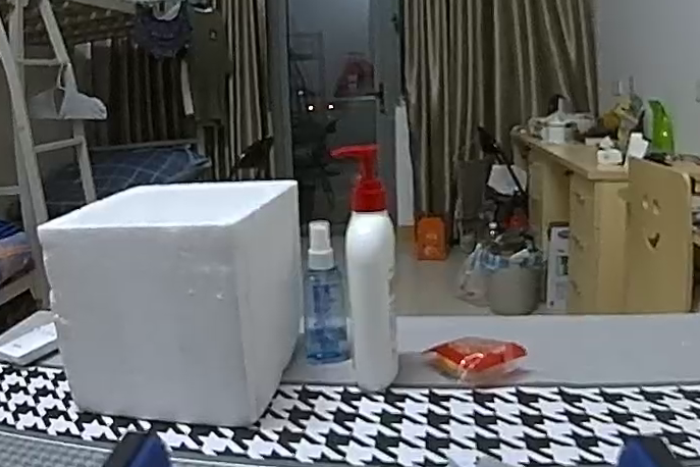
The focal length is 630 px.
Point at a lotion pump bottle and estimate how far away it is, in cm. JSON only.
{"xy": [373, 277], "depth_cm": 48.9}
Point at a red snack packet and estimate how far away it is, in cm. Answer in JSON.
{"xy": [476, 356], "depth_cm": 52.3}
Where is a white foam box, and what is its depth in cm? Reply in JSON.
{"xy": [176, 299], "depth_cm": 43.0}
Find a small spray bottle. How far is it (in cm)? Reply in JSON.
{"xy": [324, 299], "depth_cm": 56.2}
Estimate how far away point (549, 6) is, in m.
3.625
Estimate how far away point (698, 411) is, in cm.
44.9
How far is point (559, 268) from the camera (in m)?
2.709
